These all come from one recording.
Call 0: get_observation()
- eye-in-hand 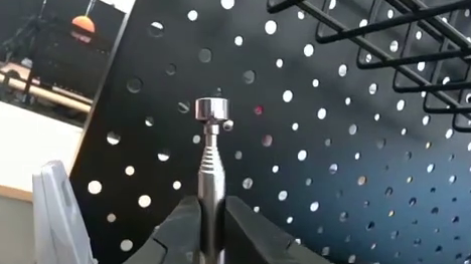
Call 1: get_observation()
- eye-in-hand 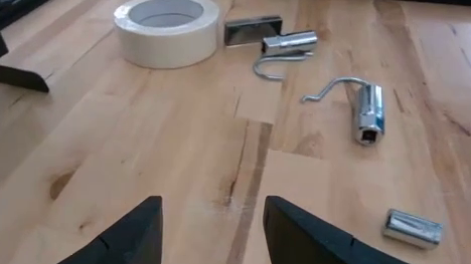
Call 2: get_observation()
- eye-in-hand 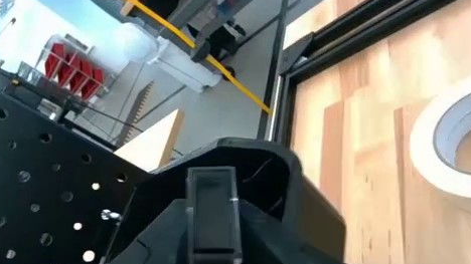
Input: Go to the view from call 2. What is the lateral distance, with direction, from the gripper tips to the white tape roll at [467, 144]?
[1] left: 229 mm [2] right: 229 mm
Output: [2]
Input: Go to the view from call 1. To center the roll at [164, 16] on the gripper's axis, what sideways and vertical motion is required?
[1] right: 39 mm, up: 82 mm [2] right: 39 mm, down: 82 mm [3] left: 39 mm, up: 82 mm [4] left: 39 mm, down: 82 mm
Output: [3]
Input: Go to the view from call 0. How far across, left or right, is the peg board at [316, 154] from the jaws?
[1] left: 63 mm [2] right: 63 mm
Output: [2]
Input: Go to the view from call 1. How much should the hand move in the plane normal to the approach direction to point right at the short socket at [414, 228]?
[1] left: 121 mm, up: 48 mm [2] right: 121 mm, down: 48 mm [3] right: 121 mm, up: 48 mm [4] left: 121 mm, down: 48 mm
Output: [2]
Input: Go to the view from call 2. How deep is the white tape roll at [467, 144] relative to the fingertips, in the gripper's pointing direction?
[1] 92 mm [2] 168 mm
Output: [2]
